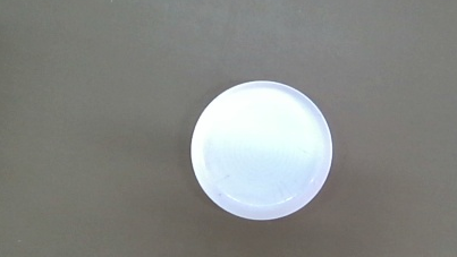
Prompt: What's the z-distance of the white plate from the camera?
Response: Around 58.9 centimetres.

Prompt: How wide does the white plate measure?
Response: Around 18.7 centimetres across.

